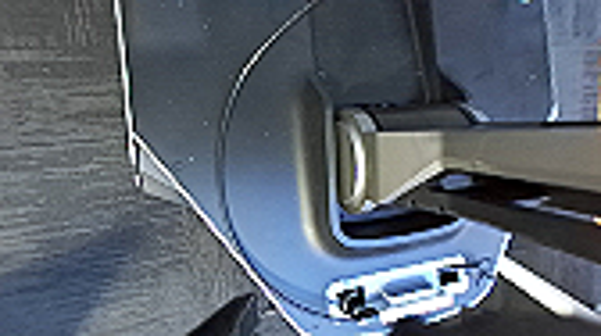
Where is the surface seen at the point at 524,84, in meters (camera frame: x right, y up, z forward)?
(0.371, 0.151, 0.518)

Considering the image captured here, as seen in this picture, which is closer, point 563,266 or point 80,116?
point 80,116

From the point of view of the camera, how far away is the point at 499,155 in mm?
216

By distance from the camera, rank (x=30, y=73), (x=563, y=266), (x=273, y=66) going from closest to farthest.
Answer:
(x=273, y=66) → (x=30, y=73) → (x=563, y=266)

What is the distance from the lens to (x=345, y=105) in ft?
1.49

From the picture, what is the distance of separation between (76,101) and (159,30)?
1.077 feet

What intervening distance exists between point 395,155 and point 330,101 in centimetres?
11.9

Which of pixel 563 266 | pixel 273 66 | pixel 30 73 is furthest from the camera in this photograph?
pixel 563 266

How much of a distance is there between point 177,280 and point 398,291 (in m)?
0.44

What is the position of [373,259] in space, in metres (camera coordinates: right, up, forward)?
(0.106, -0.113, 0.438)

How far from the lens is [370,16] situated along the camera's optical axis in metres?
0.48

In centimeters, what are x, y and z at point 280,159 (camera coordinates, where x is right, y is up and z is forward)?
(-1.9, 2.3, 40.6)

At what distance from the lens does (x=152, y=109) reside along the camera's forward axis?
0.37 meters

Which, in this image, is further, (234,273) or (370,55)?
(234,273)

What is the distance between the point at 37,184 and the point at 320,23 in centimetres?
56.9

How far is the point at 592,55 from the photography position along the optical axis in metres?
0.89

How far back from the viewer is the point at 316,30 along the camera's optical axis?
1.487 ft

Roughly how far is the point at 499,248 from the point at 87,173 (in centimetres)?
72.8

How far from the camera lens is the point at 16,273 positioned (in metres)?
0.58

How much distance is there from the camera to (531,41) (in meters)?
0.52

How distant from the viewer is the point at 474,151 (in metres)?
0.23

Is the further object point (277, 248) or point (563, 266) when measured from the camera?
point (563, 266)

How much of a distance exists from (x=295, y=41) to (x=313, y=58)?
0.105 feet
